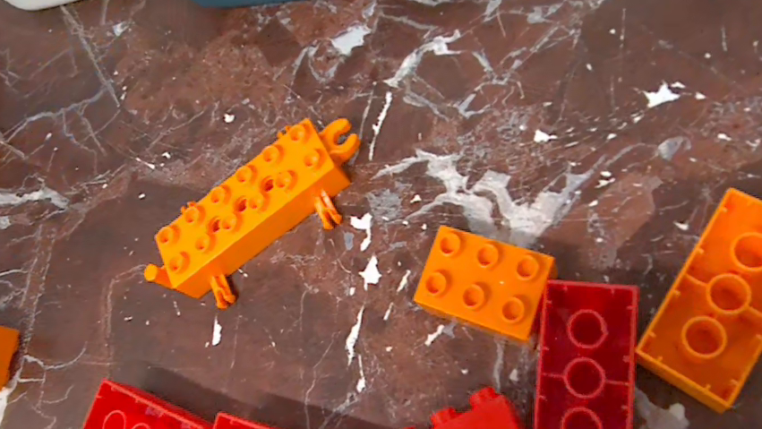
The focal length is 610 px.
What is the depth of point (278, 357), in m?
0.280
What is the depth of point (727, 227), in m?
0.210
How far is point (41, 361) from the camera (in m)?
0.332
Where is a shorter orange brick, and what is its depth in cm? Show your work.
Position in the image: (481, 281)
Edge pixels: (425, 262), (540, 300)
Span in the image = √((540 - 425)² + (300 - 262)²) = 121 px
True span ≈ 4.7 cm
Depth = focal length × true span / span in the image = 610 × 4.7 / 121 = 23.7 cm
